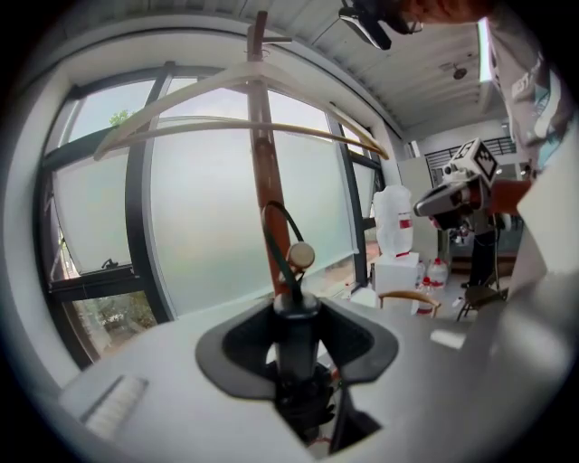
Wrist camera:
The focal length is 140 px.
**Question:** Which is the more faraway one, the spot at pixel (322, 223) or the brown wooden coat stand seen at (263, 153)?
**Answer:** spot at pixel (322, 223)

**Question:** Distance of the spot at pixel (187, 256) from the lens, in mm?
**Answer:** 654

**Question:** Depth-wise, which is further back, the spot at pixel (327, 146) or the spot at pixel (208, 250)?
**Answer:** spot at pixel (327, 146)

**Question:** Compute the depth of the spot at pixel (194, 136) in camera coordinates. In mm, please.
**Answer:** 657

